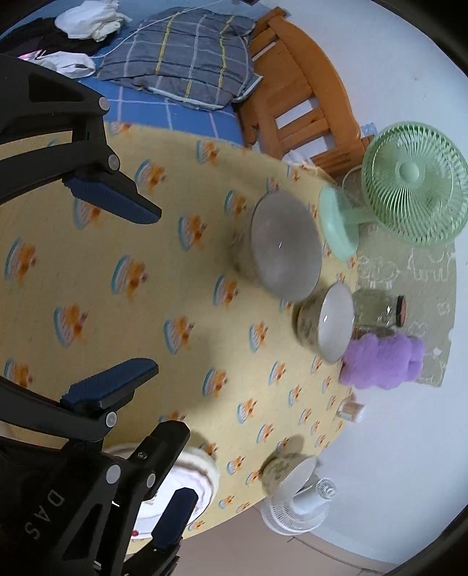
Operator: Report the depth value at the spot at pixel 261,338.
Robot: approximately 0.303 m
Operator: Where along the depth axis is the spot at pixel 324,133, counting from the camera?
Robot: approximately 0.464 m
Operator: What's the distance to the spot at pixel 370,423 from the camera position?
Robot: approximately 0.457 m
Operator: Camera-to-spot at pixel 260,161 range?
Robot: approximately 0.300 m
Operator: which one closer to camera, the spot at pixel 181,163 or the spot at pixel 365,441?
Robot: the spot at pixel 181,163
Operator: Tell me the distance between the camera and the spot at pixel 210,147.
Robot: approximately 0.251 m
